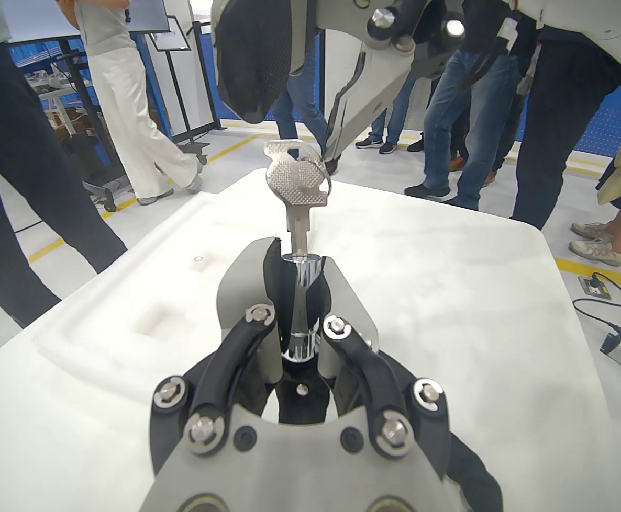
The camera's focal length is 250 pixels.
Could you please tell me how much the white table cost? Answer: I'm sorry, but the photo can't show how much the table cost.
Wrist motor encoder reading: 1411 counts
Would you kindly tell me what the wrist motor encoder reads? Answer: The wrist motor encoder reads 1411 counts.
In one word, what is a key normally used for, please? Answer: Unlocking
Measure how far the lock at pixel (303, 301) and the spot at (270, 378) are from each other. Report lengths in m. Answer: about 0.032 meters
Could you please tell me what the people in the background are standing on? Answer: The light-coloured floor
